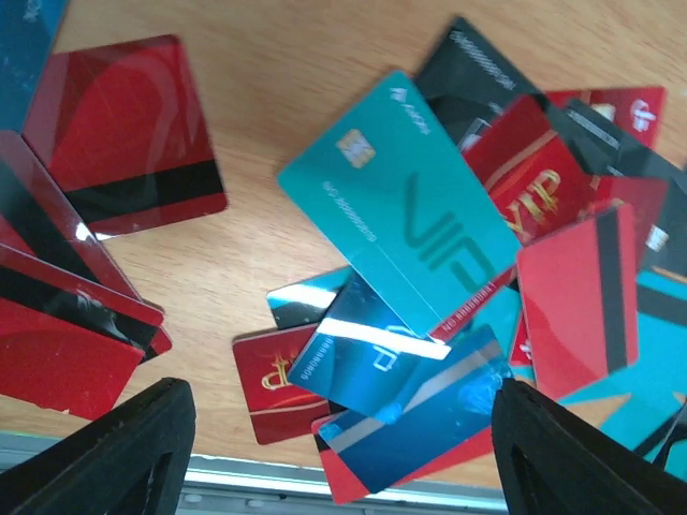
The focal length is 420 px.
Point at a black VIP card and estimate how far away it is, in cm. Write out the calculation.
Pixel: (468, 83)
Edge pixels: (438, 44), (497, 117)
Span in the image = √((497 - 438)² + (117 - 44)²) = 94 px
True span ≈ 3.2 cm
Distance from the camera = focal length · true span / span in the image = 420 · 3.2 / 94 = 14.3 cm
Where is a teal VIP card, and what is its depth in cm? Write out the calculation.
Pixel: (384, 185)
Edge pixels: (349, 261), (462, 159)
Span in the image = √((462 - 349)² + (261 - 159)²) = 152 px
True span ≈ 5.4 cm
Distance from the camera = focal length · true span / span in the image = 420 · 5.4 / 152 = 14.9 cm
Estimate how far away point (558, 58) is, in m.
0.14
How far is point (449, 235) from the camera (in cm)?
15.6
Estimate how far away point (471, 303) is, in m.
0.17
